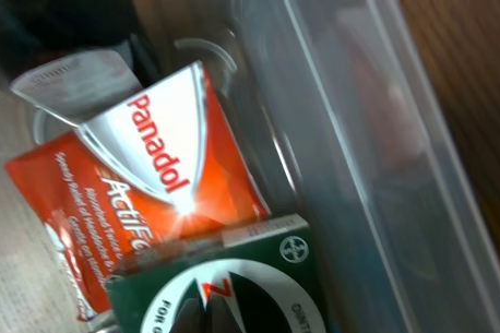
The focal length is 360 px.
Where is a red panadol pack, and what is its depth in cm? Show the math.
Pixel: (135, 183)
Opposite edges: (52, 238), (233, 142)
Size in pixels = √((233 - 52)² + (238 - 142)²) = 205 px
Physical size ≈ 7.4 cm
Depth = focal length · physical size / size in pixels = 360 · 7.4 / 205 = 13.0 cm
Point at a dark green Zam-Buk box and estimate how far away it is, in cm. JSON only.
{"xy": [249, 265], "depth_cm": 9.9}
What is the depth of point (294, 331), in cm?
9.9
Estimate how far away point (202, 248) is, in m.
0.102
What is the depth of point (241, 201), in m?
0.122
